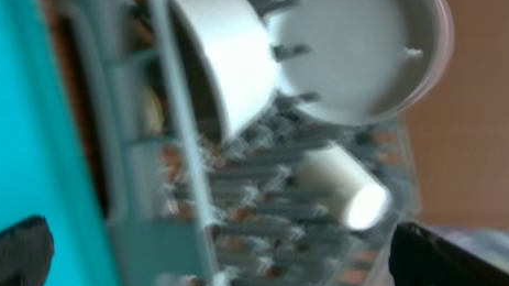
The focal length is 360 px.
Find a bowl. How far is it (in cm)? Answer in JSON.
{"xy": [221, 54], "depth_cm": 20.1}
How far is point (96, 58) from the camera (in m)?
0.24
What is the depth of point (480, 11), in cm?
71.9
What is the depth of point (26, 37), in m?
0.23
